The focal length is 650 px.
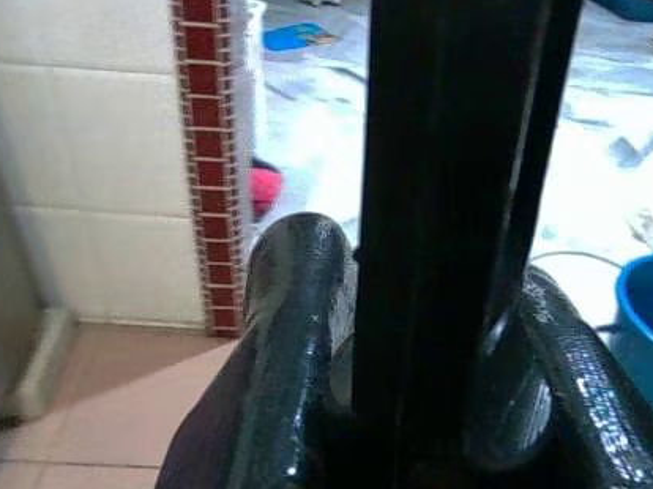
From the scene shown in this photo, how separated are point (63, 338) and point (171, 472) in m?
1.12

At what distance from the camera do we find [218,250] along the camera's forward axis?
40.87 inches

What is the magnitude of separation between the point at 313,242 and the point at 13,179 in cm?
101.7

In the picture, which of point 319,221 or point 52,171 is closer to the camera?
point 319,221

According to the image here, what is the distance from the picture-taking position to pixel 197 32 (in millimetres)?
819

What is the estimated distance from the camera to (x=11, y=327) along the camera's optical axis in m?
0.95

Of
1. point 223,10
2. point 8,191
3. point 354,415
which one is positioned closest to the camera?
point 354,415

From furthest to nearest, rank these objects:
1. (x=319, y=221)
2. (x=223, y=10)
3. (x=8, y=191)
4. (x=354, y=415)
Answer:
(x=8, y=191) > (x=223, y=10) > (x=319, y=221) > (x=354, y=415)

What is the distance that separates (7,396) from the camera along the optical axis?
95.6 cm

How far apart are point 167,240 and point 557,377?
3.327 feet

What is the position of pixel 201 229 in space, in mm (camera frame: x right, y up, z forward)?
(-195, 22, 1015)

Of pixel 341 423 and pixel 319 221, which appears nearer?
pixel 341 423

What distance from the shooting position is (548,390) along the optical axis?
62mm

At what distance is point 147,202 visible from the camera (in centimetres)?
99.5

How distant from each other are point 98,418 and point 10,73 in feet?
1.70

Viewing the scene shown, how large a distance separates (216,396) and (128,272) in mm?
1074

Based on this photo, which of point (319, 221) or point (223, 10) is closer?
point (319, 221)

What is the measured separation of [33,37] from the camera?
846 millimetres

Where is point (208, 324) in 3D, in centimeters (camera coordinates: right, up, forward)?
(-20.6, -14.1, 114.2)

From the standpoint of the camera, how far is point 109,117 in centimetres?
90.9

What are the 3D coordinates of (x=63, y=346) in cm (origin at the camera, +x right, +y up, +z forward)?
(-43.6, -17.0, 108.8)

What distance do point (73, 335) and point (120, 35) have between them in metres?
0.55

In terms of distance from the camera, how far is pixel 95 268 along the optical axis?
3.574 feet
